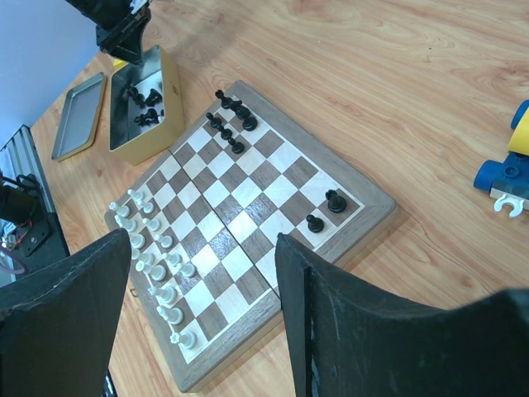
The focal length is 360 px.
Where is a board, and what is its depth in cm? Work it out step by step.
Pixel: (230, 198)
Opposite edges: (144, 305), (321, 144)
Span in the image = sqrt((321 - 144)^2 + (305 - 144)^2) = 239 px
Actual span: about 28.3 cm
Distance = focal length * actual span / span in the image = 360 * 28.3 / 239 = 42.6 cm
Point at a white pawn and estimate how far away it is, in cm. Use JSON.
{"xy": [186, 338], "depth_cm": 37.2}
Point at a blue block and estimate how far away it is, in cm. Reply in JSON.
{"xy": [526, 175], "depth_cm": 26.6}
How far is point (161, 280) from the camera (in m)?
0.435
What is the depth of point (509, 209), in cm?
30.0
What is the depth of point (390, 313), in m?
0.064
